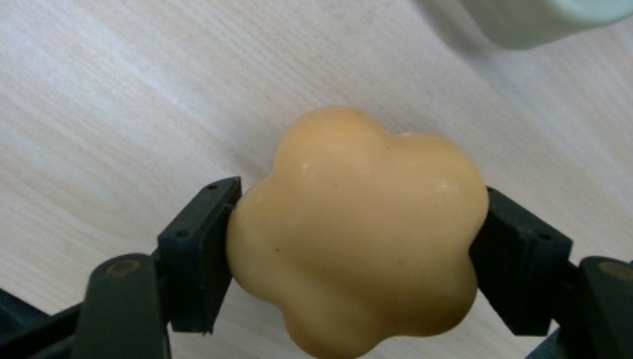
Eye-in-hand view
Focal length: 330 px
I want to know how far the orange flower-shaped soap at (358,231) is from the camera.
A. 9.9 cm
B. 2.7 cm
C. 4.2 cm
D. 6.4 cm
D
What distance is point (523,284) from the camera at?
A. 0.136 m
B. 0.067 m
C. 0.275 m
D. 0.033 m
B
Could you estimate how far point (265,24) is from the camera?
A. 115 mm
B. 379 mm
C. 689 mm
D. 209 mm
A
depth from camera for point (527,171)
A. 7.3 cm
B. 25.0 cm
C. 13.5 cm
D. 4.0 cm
C
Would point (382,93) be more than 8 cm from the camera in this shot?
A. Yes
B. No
A
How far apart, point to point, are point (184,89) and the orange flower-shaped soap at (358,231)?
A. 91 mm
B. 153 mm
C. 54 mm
A
